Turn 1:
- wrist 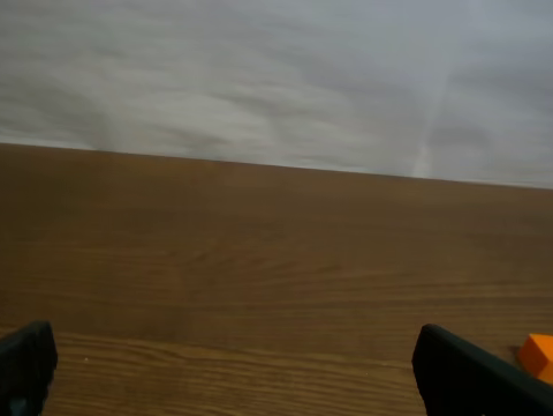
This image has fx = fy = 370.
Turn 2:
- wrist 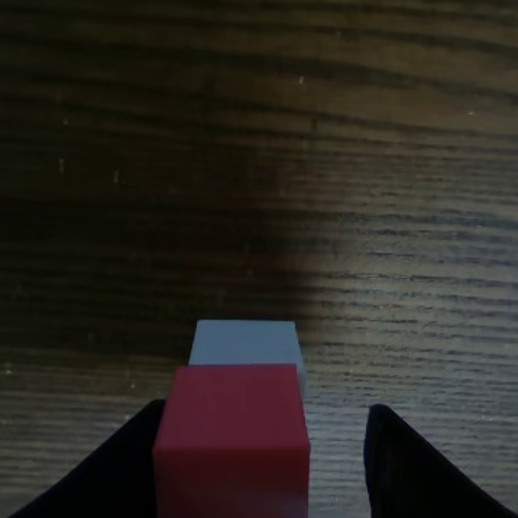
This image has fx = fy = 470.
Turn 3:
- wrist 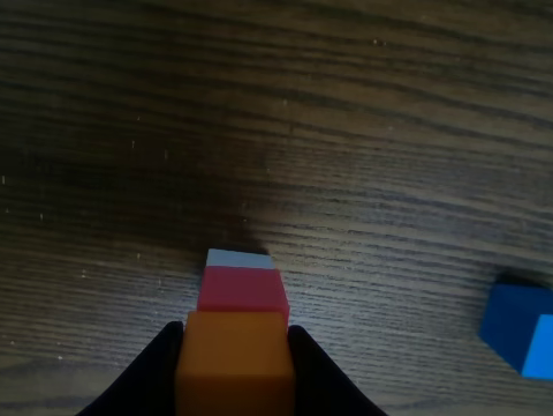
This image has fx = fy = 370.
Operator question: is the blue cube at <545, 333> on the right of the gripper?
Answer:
yes
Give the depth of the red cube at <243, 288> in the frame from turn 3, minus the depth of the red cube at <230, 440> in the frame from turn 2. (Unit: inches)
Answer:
1.7 inches
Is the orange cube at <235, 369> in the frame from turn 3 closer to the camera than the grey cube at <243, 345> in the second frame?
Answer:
yes
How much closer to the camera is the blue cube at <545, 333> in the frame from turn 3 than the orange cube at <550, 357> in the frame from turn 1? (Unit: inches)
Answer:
5.9 inches
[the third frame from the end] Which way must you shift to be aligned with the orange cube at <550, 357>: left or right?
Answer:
right
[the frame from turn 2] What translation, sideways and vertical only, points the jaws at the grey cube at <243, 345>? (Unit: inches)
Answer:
0.2 inches left and 0.3 inches up
